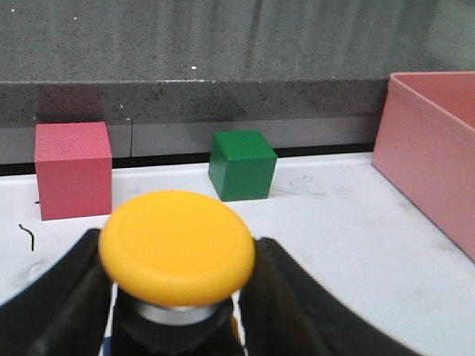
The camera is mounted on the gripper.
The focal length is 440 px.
Let's figure out how wide the pink cube at pixel 72,152 is.
(A) 58 mm (B) 90 mm

A

Tell me the actual length of the pink cube at pixel 72,152.
(A) 82 mm (B) 46 mm

A

